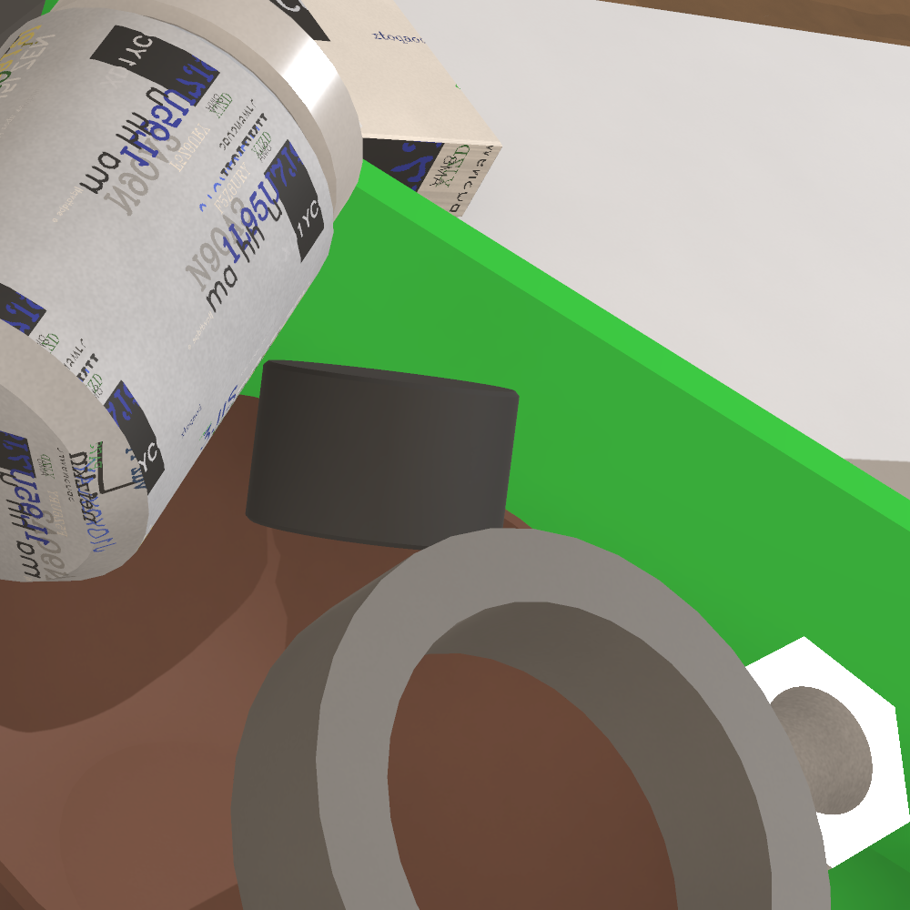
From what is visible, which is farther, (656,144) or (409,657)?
(656,144)

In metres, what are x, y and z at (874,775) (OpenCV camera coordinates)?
(0.076, 0.058, 0.543)

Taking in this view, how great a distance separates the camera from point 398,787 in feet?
1.913

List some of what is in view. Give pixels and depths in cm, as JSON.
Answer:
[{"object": "cylinder", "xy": [379, 454], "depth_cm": 54.1}]

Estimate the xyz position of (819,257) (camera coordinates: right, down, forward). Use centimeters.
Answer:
(10.4, -5.6, 85.6)

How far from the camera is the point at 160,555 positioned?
58.0cm

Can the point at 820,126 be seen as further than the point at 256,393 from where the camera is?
Yes

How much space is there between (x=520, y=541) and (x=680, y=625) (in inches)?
1.33

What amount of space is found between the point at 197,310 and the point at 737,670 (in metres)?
0.110

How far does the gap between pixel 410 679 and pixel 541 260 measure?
0.214 meters

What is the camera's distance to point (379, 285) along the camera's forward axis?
2.044 feet

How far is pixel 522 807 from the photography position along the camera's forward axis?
0.580 metres

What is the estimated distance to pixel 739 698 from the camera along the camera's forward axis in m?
0.501

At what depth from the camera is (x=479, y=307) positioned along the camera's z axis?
2.028 ft

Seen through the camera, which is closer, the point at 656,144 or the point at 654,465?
the point at 654,465

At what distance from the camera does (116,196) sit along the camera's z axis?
0.474 m

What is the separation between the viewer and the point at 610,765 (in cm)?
57.9

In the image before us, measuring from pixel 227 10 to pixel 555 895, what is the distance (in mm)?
179
